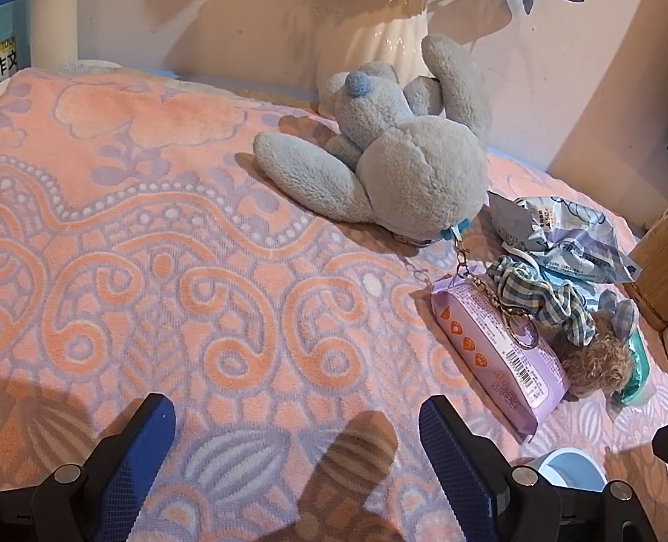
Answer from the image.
**Question:** Camera distance of point 234,10?
**Answer:** Point 234,10 has a depth from the camera of 0.293 m.

**Question:** Depth estimate for point 148,254, please.
**Answer:** In this image, the depth of point 148,254 is roughly 0.147 m.

**Question:** How far are point 148,254 and point 114,388 from each other?
**Answer:** The distance from point 148,254 to point 114,388 is 0.063 m.

**Question:** Estimate the distance that separates point 104,300 and point 19,52.
**Answer:** The real-world distance between point 104,300 and point 19,52 is approximately 0.364 m.

**Question:** Distance from point 435,118 to point 297,161?
**Answer:** The Euclidean distance from point 297,161 to point 435,118 measures 0.079 m.

**Question:** So which is further, point 435,118 or point 114,388?
**Answer:** Of point 435,118 and point 114,388, the camera is farther from point 435,118.

**Question:** the depth at point 297,161?
**Answer:** Point 297,161 appears at a camera distance of 0.198 m.

